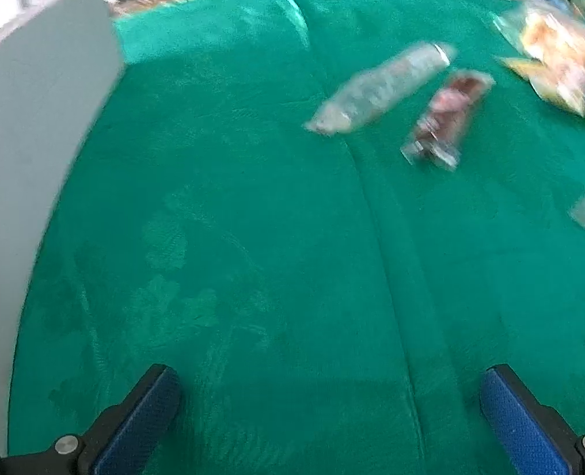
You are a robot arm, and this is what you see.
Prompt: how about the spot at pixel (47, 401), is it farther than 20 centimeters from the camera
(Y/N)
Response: N.

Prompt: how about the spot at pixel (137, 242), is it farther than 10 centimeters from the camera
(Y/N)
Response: Y.

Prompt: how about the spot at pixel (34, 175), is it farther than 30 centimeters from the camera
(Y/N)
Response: N.

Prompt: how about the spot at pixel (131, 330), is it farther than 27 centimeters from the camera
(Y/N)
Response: N.

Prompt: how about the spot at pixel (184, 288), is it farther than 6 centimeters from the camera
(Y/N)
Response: Y.

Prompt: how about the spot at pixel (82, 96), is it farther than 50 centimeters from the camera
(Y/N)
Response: N.

